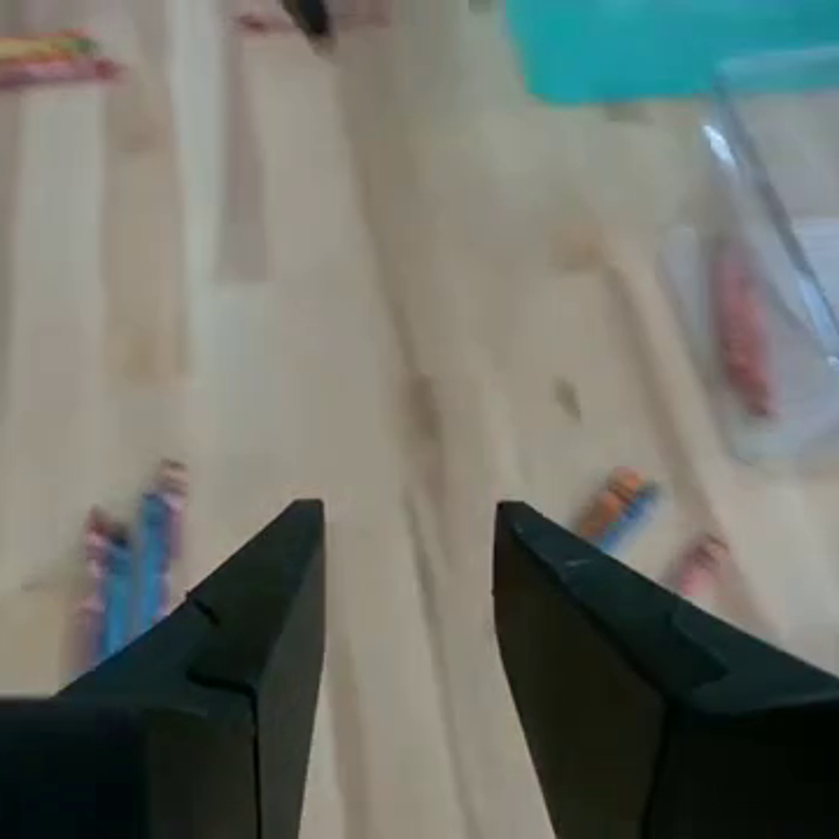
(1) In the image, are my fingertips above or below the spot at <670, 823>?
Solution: In the image, the fingertips are above the spot at <670, 823>.
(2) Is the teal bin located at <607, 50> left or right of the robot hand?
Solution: Should be right.
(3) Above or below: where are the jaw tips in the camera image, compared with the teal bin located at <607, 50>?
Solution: In the camera image, the jaw tips are below the teal bin located at <607, 50>.
